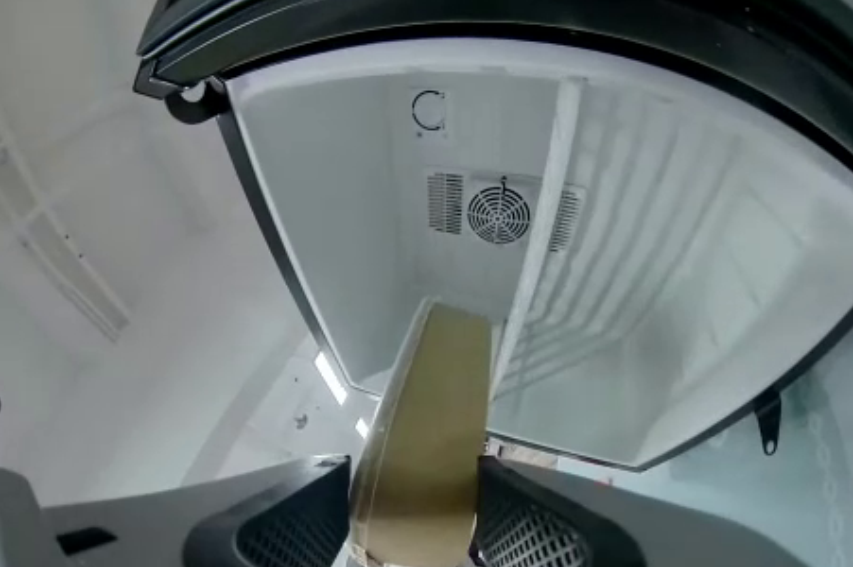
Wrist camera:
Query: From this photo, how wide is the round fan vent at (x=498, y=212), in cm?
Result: My estimate is 7.6 cm.
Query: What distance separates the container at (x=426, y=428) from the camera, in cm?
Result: Its depth is about 11.0 cm.
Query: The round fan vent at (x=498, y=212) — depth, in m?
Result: Looks like 0.336 m.
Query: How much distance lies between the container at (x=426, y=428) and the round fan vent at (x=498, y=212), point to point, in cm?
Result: That's roughly 30.3 cm.
